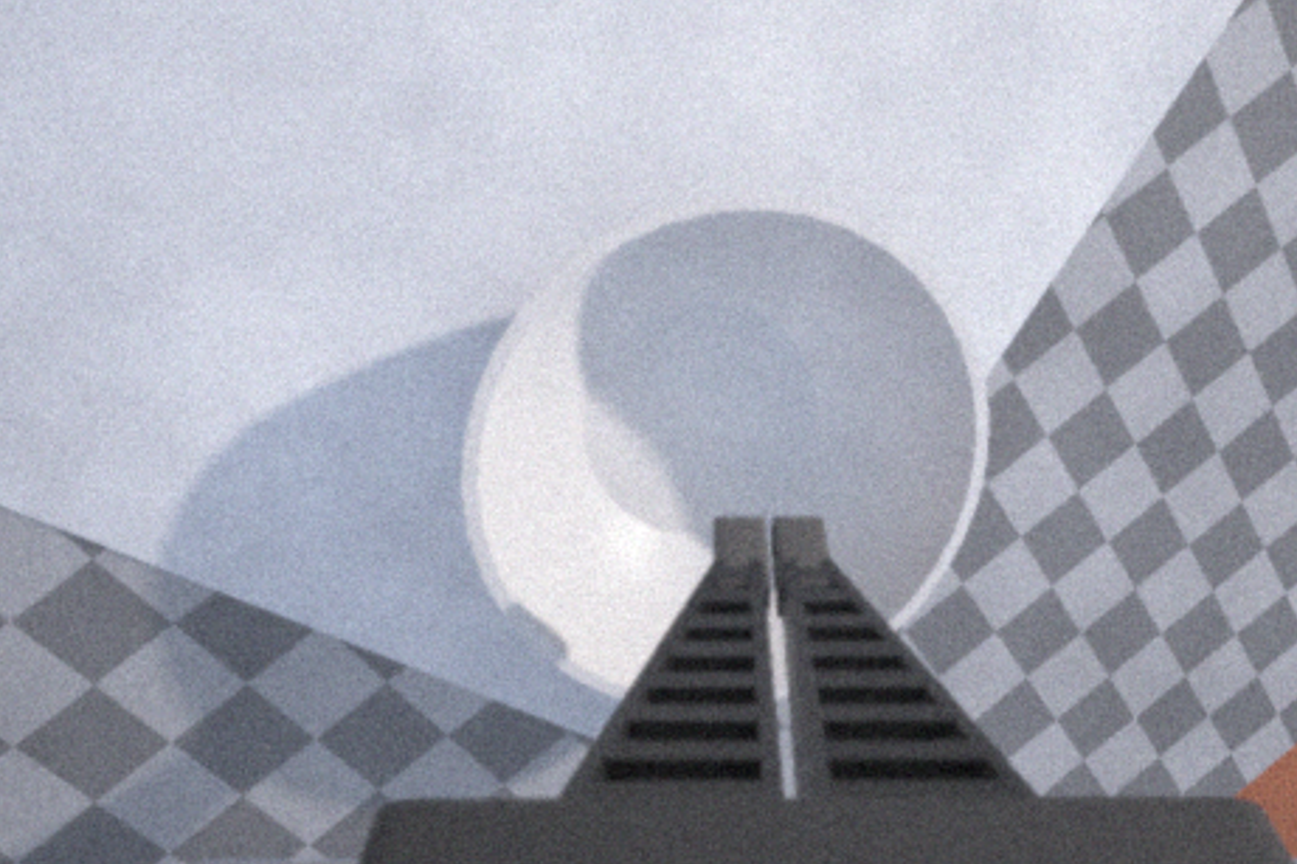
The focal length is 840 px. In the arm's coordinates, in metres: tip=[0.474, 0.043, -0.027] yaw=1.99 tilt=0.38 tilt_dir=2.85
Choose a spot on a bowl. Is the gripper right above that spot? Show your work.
Bowl: pixel (713, 417)
Spot straight below the gripper: (697, 437)
Error right in the image: about 0.004 m
Error up in the image: about 0.004 m
Image right, in the arm's axes = (cos(yaw), sin(yaw)) = (cos(1.99), sin(1.99)) = (-0.407, 0.913)
Image up, in the arm's axes = (-sin(yaw), cos(yaw)) = (-0.913, -0.407)
Move = error right * image right + error up * image up = 0.004 * (-0.407, 0.913) + 0.004 * (-0.913, -0.407) = (-0.005, 0.002) m
Target = tip + move = (0.474, 0.043) + (-0.005, 0.002) = (0.469, 0.045) m
Length of the move = sqrt((-0.005)^2 + 0.002^2) = 0.005 m
Lined up (within 0.02 m)? 0.005 < 0.02, so yes
